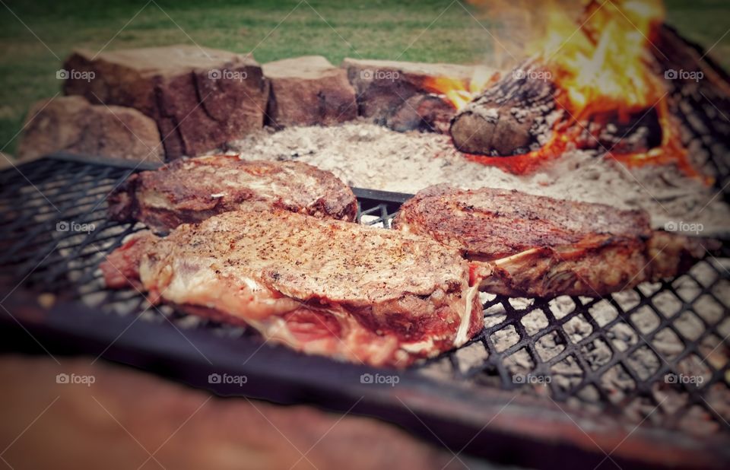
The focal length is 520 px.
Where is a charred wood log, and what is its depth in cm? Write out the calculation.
Position in the image: (508, 115)
Opposite edges: (456, 147), (554, 87)
Span in the image = sqrt((554 - 456)**2 + (147 - 87)**2) = 115 px
Physical span ~ 18.2 cm
Distance = focal length * physical span / span in the image = 520 * 18.2 / 115 = 82.3 cm
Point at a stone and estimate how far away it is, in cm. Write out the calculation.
Position in the image: (176, 92)
Opposite edges: (64, 68), (265, 109)
Span in the image = sqrt((265 - 64)**2 + (109 - 68)**2) = 205 px
Physical span ~ 35.5 cm
Distance = focal length * physical span / span in the image = 520 * 35.5 / 205 = 90.0 cm
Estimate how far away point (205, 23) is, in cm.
106.5
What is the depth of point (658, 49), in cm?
78.4
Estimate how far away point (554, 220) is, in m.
0.614
